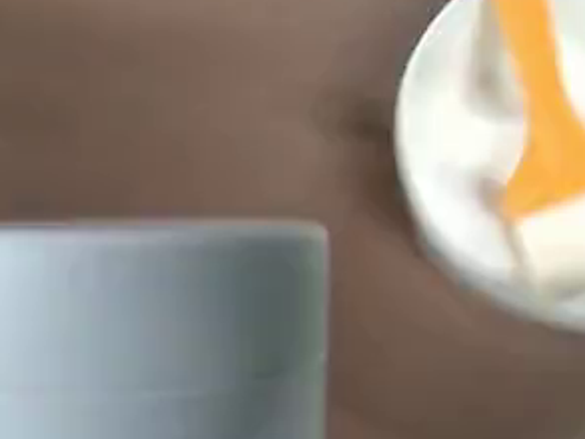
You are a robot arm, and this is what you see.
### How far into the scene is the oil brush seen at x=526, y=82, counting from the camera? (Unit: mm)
254 mm

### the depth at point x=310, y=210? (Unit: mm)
280 mm

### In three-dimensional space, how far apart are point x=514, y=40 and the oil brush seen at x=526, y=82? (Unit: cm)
1.3 cm

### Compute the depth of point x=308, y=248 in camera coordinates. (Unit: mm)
90 mm

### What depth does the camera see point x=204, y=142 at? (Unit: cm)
28.7 cm

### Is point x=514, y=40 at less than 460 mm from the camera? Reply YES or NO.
YES

